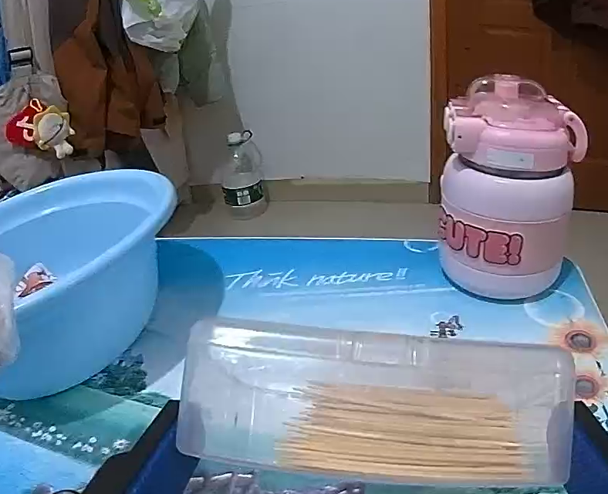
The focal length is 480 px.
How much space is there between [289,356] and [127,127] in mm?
1314

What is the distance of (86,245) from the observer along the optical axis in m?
0.432

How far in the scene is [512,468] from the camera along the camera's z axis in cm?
8.4

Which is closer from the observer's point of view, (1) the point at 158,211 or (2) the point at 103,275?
(2) the point at 103,275

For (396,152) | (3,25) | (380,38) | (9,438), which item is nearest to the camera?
(9,438)

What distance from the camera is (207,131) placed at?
6.121ft

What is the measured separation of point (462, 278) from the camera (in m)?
0.349

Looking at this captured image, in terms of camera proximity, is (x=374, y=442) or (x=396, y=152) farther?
(x=396, y=152)

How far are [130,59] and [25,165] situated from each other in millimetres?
398

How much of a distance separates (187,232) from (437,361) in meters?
1.750

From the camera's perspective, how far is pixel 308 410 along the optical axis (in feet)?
0.318

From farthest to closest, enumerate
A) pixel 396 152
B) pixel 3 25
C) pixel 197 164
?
pixel 197 164 > pixel 396 152 > pixel 3 25

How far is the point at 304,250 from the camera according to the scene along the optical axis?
44.9cm

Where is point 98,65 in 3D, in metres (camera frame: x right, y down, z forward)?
(-0.559, -0.478, 1.110)

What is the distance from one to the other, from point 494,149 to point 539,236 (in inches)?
2.80

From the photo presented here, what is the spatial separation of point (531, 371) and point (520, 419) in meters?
0.011

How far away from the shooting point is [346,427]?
9.4cm

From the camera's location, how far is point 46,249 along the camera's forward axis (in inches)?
16.79

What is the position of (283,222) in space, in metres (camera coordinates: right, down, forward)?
(-0.076, -0.090, 1.747)

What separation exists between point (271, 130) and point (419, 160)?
1.909 ft

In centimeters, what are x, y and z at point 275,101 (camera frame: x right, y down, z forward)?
(-12.0, -55.1, 174.0)

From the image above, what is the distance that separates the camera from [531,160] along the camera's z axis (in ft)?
0.950

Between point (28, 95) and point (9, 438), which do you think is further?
point (28, 95)
